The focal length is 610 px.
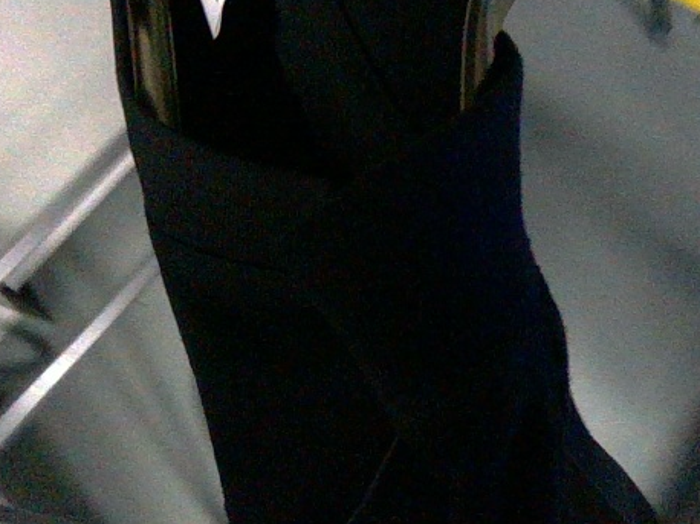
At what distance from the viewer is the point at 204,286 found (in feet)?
0.381

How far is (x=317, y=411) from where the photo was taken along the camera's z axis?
108mm

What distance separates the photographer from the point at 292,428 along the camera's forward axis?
4.40 inches

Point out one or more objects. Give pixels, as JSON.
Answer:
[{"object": "slanted legs", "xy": [32, 257]}]

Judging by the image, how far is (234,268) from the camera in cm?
10.9

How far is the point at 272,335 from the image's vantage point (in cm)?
10.9

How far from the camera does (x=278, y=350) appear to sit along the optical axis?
0.359 ft

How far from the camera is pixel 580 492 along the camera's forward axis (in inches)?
2.59

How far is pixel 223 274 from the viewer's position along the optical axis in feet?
0.365
